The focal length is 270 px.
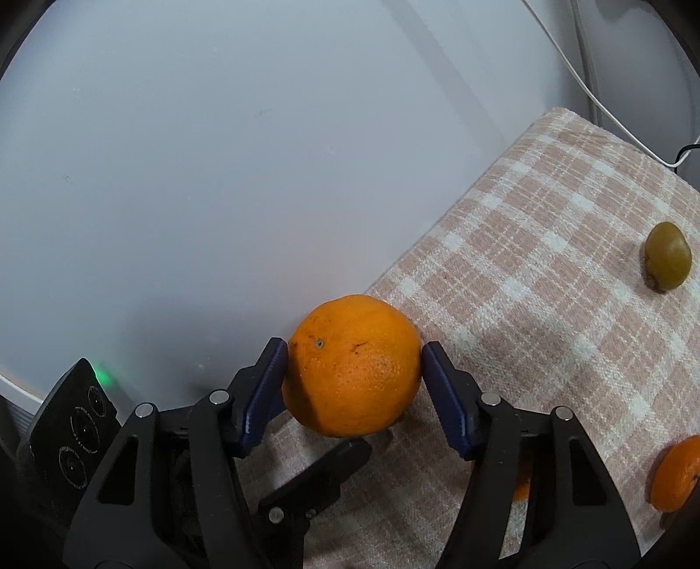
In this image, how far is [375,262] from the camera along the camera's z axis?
5.59 inches

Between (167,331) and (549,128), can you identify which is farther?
(549,128)

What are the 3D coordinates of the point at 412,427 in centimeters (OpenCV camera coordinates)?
(2.7, 6.8, 10.5)

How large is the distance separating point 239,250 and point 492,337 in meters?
0.114

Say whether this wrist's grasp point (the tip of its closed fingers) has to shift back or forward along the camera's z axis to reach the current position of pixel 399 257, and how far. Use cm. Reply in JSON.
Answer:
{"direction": "forward", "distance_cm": 2.0}

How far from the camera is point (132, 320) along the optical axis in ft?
0.303

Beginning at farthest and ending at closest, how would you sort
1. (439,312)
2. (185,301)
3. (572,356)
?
(439,312) > (185,301) > (572,356)

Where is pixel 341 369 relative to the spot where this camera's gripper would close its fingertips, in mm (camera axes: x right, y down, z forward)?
(-5, 1, -26)

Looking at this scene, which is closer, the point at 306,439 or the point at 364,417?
the point at 364,417

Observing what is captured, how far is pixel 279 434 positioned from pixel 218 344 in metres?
0.068

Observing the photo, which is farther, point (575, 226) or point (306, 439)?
point (306, 439)

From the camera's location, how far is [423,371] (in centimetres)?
11.0

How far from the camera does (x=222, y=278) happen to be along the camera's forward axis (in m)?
0.106

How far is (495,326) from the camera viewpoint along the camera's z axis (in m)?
0.106

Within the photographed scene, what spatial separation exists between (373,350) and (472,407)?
46 mm

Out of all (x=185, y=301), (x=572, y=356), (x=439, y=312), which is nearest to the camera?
(x=572, y=356)

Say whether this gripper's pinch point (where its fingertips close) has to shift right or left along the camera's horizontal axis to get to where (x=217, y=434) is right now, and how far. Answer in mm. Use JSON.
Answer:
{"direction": "left", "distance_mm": 37}

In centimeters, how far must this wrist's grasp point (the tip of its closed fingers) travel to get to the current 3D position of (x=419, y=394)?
3.9

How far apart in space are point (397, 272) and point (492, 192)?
0.073m

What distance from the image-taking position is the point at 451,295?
0.125 meters

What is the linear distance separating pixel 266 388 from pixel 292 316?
51mm

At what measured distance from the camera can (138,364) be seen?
0.336 feet

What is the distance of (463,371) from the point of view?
8.8cm

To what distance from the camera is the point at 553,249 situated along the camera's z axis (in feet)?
0.335

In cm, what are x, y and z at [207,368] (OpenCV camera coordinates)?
(-7.7, 4.9, 12.3)

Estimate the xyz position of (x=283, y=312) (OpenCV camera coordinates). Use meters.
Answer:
(-0.034, 0.018, 0.130)

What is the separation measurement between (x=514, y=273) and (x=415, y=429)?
84 mm
